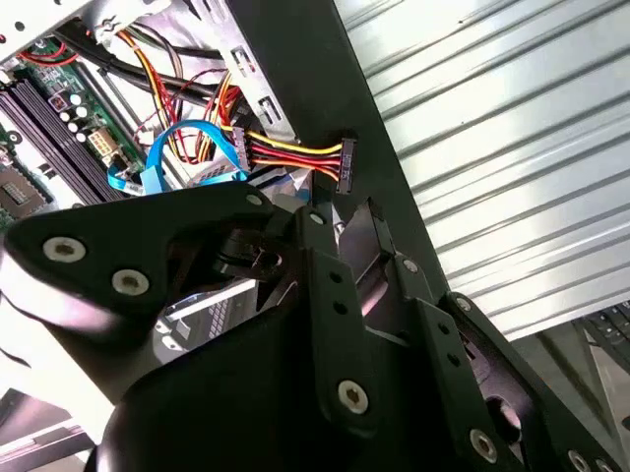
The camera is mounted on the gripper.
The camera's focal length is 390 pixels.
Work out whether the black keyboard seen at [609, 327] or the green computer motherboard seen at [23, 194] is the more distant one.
black keyboard
